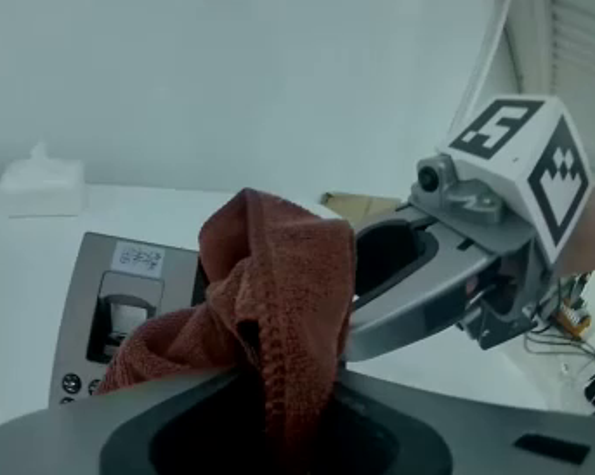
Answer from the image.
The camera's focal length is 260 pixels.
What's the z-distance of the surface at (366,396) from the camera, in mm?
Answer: Around 77mm
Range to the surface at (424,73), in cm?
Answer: Around 89.8cm
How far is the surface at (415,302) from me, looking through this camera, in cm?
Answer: Around 12.0cm
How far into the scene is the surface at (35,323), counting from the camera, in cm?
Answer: Around 14.4cm
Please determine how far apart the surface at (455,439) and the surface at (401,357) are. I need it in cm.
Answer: Around 25.2cm
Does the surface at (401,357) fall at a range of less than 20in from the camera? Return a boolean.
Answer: True
